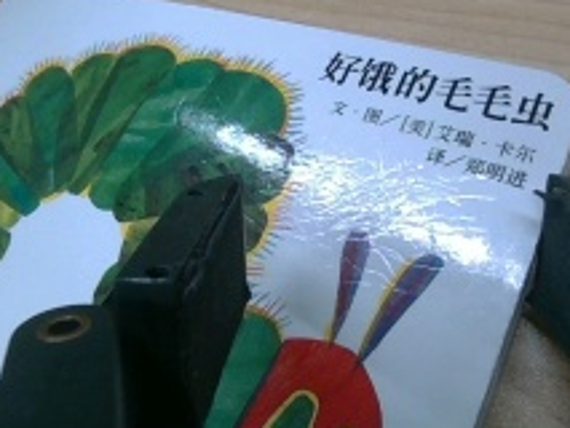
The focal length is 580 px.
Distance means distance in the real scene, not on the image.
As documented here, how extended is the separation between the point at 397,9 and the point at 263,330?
92mm

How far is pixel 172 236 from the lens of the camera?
0.08 meters

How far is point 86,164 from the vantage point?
148mm

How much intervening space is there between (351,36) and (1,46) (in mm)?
113

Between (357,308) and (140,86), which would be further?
(140,86)

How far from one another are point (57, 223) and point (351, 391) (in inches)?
3.28

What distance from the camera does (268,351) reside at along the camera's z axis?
0.342ft

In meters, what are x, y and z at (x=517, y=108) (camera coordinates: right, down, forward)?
(0.046, -0.021, 0.111)

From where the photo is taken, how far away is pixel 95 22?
16.9 cm

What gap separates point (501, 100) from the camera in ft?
0.37

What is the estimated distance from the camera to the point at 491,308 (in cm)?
8.5

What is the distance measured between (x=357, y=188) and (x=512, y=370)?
45mm

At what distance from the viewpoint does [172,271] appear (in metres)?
0.07

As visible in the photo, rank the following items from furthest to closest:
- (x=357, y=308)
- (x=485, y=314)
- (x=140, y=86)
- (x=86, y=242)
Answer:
(x=140, y=86) → (x=86, y=242) → (x=357, y=308) → (x=485, y=314)

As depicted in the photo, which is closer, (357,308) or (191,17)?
(357,308)

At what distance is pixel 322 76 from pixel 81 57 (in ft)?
0.24

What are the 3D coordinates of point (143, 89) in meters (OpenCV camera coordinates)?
(-0.036, -0.032, 0.150)

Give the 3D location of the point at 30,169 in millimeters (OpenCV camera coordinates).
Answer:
(-64, -12, 155)

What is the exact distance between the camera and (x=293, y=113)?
0.13m

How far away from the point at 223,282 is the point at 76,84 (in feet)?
0.33

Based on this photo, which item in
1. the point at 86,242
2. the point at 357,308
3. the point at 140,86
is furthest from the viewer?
the point at 140,86

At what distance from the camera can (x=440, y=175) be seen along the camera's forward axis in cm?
11.2

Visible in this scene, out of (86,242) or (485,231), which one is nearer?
(485,231)
